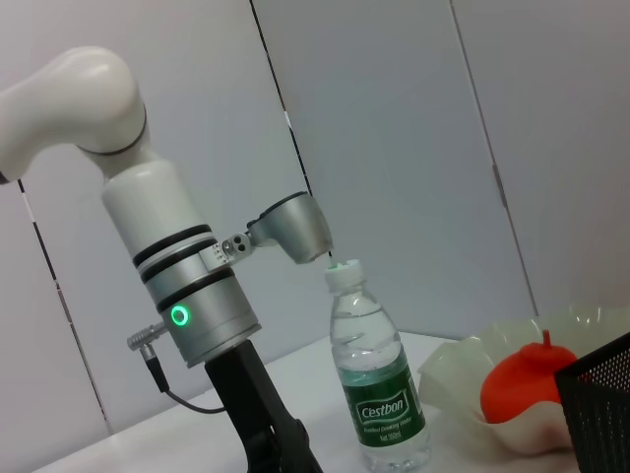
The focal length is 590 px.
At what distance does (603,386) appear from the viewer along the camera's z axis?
11.98 inches

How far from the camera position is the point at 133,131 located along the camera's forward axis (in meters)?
0.416

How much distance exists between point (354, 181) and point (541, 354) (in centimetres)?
44.2

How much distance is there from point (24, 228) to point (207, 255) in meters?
0.505

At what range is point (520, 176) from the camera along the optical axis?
1.992 feet

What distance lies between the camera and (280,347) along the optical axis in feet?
3.121

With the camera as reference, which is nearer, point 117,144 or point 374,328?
point 117,144

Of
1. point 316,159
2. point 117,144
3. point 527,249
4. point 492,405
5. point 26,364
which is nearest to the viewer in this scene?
point 117,144

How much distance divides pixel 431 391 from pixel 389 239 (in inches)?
13.77

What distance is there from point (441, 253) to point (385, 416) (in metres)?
0.312

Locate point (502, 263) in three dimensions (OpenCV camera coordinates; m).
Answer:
(0.202, 0.029, 0.669)

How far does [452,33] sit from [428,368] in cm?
34.3

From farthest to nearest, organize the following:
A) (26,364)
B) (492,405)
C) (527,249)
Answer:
(26,364)
(527,249)
(492,405)

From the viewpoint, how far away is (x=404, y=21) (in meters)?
0.681

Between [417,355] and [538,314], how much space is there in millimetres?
177

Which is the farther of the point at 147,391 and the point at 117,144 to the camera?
the point at 147,391

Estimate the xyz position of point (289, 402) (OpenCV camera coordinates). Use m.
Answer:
(-0.039, 0.204, 0.740)

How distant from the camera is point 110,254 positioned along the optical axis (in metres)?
0.851

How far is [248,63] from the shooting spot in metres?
0.948

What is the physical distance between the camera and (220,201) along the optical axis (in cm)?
91.8

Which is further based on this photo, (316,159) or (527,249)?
(316,159)

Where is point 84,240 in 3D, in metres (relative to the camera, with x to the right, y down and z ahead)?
(-0.331, 0.005, 0.837)

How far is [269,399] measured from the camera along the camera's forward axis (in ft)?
1.383
